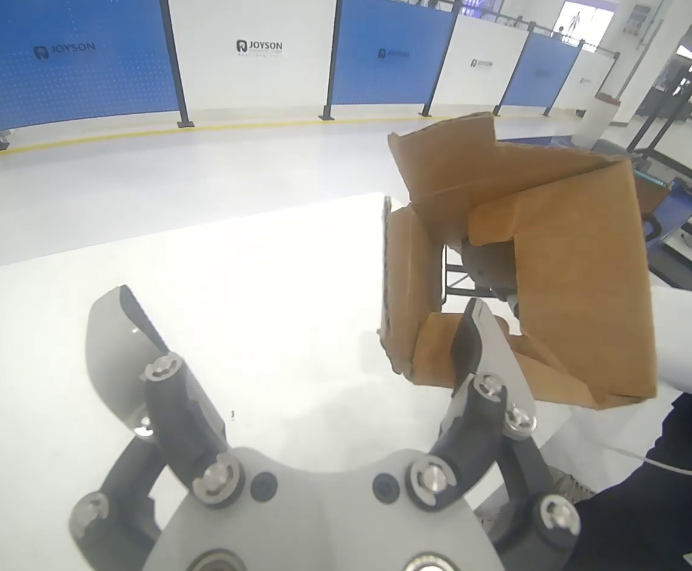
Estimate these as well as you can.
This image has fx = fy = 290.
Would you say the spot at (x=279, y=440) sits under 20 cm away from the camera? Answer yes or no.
No.

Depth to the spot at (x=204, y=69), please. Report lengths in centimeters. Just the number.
231.8

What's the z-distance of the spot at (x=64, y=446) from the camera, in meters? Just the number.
0.267

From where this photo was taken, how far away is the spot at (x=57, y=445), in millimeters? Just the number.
266

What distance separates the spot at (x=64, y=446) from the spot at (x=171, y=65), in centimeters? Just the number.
298.5

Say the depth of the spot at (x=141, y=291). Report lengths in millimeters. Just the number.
423

